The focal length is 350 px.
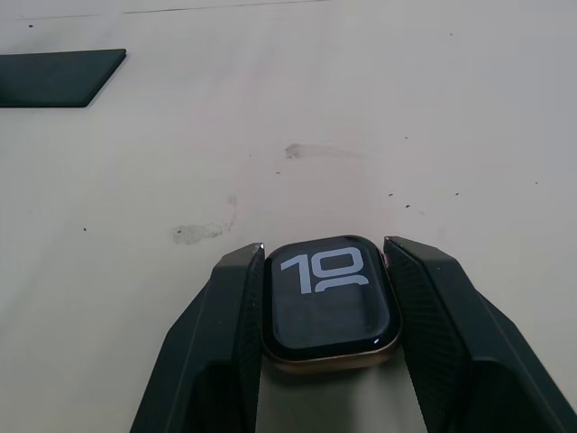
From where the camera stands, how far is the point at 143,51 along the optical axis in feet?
0.676

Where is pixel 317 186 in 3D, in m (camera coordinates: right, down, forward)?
(0.011, -0.009, 0.129)

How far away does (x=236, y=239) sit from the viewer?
119 mm

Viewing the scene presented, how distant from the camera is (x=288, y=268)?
0.319 feet

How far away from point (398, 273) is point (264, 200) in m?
0.056

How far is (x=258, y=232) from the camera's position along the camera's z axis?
0.120 metres

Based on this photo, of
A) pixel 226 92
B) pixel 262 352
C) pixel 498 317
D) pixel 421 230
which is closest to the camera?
pixel 498 317

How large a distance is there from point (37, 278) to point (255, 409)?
0.090 m

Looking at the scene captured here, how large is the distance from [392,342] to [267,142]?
94 mm

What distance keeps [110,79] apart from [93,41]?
2.04 inches

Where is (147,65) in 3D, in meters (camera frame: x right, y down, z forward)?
(-0.077, -0.081, 0.196)

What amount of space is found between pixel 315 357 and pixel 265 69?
14.7 cm

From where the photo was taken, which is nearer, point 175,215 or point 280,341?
point 280,341

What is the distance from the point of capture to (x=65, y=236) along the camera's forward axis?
0.127 meters

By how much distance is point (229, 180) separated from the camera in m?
0.136

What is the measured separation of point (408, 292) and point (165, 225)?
0.084 meters

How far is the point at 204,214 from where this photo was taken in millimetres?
127

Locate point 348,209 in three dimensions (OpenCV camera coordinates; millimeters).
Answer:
(21, -1, 122)

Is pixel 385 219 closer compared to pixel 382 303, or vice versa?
pixel 382 303

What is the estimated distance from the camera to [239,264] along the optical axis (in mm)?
84

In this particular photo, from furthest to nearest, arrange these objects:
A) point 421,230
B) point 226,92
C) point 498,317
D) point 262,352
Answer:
point 226,92 → point 421,230 → point 262,352 → point 498,317

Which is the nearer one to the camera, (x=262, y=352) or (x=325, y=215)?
(x=262, y=352)

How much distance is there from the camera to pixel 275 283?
0.311ft
